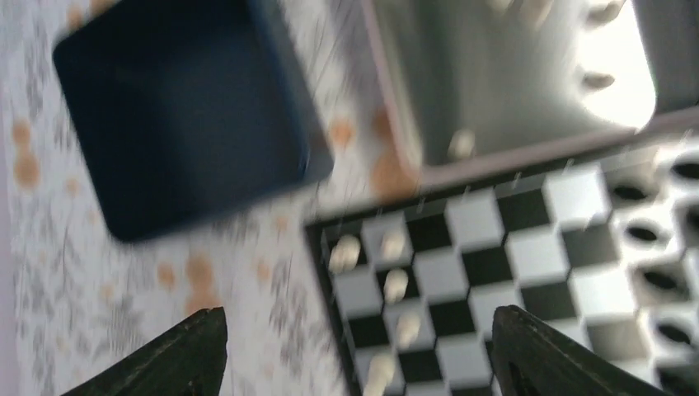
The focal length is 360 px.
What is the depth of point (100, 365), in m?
0.376
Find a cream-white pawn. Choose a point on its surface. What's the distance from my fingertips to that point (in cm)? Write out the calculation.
Where the fingertips would meet: pixel (357, 326), depth ~ 9.5 cm
Cream-white pawn: pixel (396, 276), depth ~ 26.3 cm
Forward = object depth - fingertip depth = 26.3 - 9.5 = 16.8 cm
Right of the fingertips ~ 3.2 cm
Down from the fingertips ~ 2.4 cm
Total distance = sqrt(forward**2 + right**2 + down**2) = sqrt(16.8**2 + 3.2**2 + 2.4**2) = 17.3 cm
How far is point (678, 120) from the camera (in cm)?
21.1
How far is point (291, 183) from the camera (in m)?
0.241
